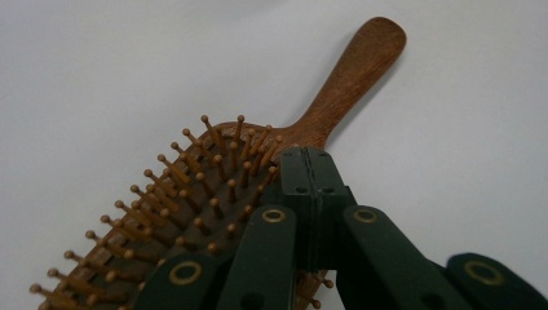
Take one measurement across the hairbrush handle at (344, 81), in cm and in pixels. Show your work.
Actual size ≈ 2.2 cm
Edges: (332, 71), (361, 95)
Size in pixels = √((361 − 332)² + (95 − 71)²) = 38 px
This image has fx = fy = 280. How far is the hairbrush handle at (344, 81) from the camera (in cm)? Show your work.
Distance = focal length × actual size / size in pixels = 280 × 2.2 / 38 = 16.2 cm
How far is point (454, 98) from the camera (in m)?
0.169
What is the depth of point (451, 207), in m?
0.140
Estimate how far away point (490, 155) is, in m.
0.153
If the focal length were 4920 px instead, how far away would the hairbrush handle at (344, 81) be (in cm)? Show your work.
Distance = focal length × actual size / size in pixels = 4920 × 2.2 / 38 = 284.8 cm
